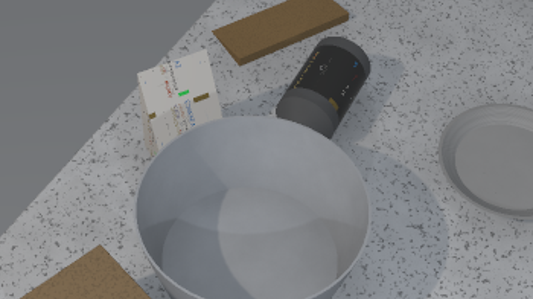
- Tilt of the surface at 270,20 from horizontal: 11 deg
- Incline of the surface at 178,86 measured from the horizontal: 61 deg
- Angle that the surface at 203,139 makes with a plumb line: 11 deg
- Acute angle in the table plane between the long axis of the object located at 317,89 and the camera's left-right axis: 64 deg
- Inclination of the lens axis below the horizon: 51 deg
